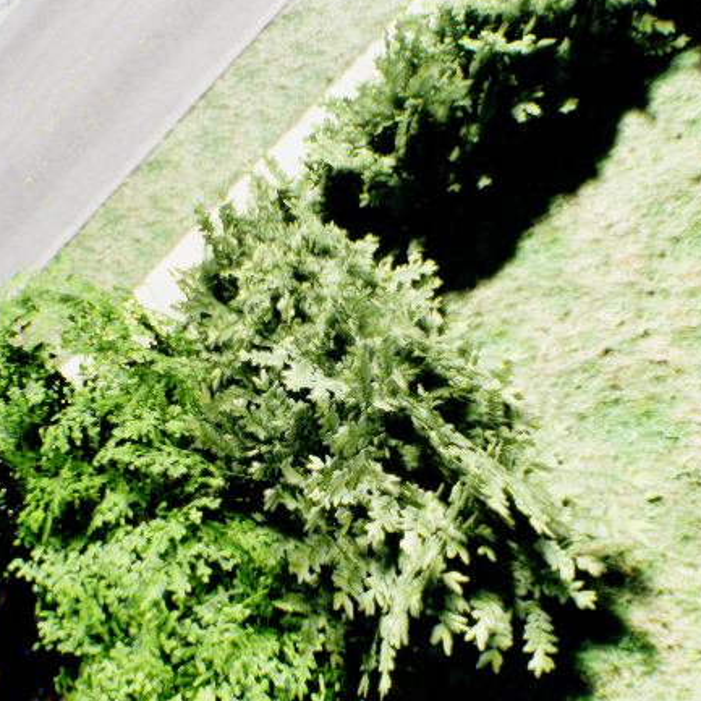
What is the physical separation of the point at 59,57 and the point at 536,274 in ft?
35.6

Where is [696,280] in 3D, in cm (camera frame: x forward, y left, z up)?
(395, -247, 47)

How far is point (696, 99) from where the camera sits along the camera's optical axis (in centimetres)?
455

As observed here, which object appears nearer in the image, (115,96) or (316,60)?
(316,60)

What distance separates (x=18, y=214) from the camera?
8.91 meters

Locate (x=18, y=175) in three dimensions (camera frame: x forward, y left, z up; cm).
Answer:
(946, 606, 314)

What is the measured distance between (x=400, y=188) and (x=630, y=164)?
1861mm

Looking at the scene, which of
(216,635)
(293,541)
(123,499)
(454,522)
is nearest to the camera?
(216,635)

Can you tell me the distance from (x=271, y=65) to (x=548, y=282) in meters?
4.94

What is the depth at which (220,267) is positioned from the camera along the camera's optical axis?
172 inches

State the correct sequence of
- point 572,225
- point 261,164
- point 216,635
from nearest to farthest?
point 216,635 → point 572,225 → point 261,164

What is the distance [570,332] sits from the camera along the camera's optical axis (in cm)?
416

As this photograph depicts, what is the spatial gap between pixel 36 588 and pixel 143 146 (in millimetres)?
6866

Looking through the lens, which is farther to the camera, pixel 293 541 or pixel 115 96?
pixel 115 96

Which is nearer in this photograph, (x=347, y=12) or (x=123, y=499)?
(x=123, y=499)

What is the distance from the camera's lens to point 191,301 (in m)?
4.11

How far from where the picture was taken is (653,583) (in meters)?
3.27

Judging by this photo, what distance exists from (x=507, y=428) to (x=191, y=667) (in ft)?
8.51

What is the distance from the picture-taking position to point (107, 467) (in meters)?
4.09

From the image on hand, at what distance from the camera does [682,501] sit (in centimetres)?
340

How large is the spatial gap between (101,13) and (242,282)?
9.78 m

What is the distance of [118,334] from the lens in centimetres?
415

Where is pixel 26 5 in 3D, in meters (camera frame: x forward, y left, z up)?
(12.53, 7.58, 7.94)
